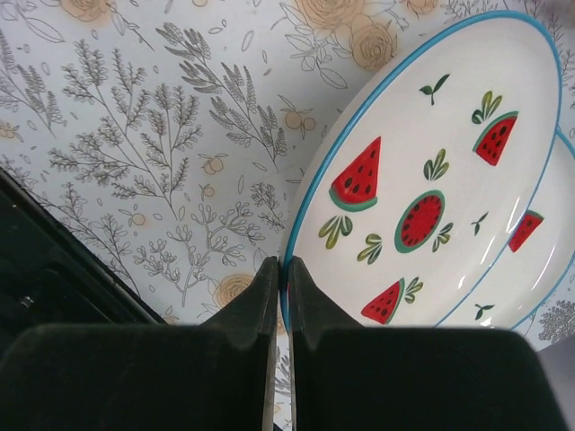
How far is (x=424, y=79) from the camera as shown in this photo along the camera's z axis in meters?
0.151

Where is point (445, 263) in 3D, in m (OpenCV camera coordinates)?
(0.105, 0.030, 0.235)

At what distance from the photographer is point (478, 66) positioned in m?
0.163

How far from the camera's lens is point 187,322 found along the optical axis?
0.290 m

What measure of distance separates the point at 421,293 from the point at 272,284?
16.1 cm

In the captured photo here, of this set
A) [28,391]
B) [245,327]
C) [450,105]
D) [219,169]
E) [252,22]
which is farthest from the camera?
[219,169]

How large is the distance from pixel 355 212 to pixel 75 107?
0.184 metres

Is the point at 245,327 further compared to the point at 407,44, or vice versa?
the point at 407,44

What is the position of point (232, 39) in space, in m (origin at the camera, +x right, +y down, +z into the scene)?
(-0.034, -0.109, 0.212)

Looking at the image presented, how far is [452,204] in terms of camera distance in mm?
212

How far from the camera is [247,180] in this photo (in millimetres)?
247

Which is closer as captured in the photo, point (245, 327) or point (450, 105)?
point (245, 327)

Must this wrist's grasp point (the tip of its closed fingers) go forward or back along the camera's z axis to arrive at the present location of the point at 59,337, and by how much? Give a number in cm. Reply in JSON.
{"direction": "back", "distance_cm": 11.6}

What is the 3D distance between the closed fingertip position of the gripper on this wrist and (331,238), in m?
0.030

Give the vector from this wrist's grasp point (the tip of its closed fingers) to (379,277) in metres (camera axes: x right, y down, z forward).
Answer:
(0.054, 0.015, 0.055)

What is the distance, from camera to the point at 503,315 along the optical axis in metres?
0.291

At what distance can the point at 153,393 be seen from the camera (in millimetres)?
30

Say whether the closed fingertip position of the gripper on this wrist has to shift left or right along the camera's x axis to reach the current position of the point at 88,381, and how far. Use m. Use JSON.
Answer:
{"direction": "left", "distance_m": 0.016}

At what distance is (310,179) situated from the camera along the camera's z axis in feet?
0.423

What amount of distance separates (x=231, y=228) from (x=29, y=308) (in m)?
0.171

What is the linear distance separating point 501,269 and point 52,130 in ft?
1.103

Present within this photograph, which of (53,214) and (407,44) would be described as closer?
(407,44)

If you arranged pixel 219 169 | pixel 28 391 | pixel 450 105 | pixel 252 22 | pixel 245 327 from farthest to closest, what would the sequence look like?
pixel 219 169
pixel 252 22
pixel 450 105
pixel 245 327
pixel 28 391

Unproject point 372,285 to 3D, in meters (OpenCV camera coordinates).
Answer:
(0.049, 0.038, 0.203)

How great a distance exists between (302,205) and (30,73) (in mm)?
196

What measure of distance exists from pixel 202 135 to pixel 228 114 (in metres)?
0.022

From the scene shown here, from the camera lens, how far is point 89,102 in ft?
0.716
